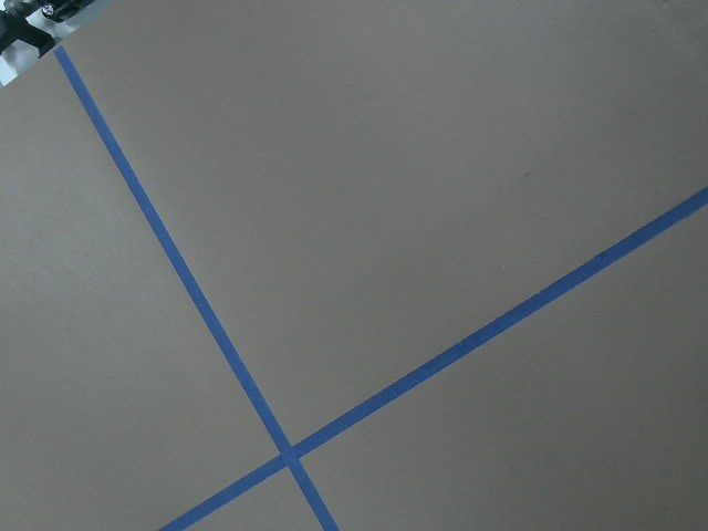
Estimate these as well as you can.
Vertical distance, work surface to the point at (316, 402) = 0 inches
